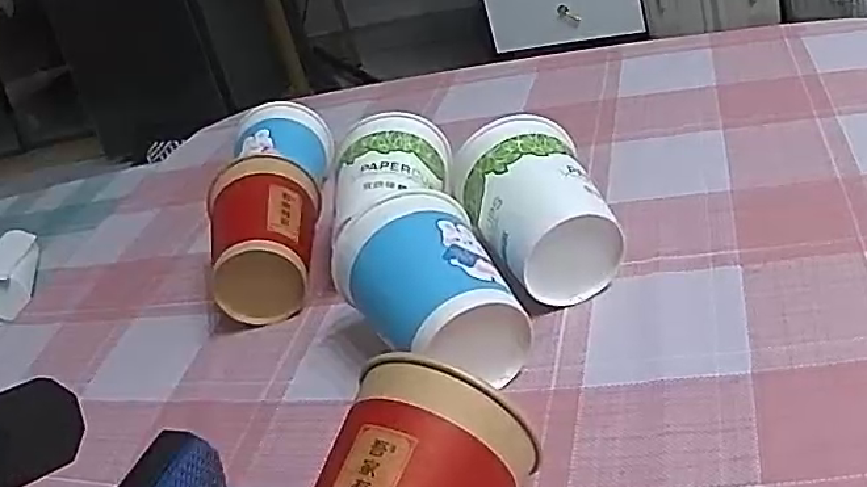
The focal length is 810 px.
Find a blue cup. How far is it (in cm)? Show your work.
Pixel: (418, 273)
Edge pixels: (377, 332), (491, 261)
Apparent size = sqrt((491 - 377)^2 + (332 - 261)^2) = 134 px
Physical size ≈ 5.8 cm
Distance from the camera = focal length * physical size / apparent size = 810 * 5.8 / 134 = 35.1 cm
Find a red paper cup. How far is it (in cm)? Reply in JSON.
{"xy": [432, 457], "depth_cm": 24.3}
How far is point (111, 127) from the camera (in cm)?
201.1
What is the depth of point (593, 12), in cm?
172.9
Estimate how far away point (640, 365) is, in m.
0.343
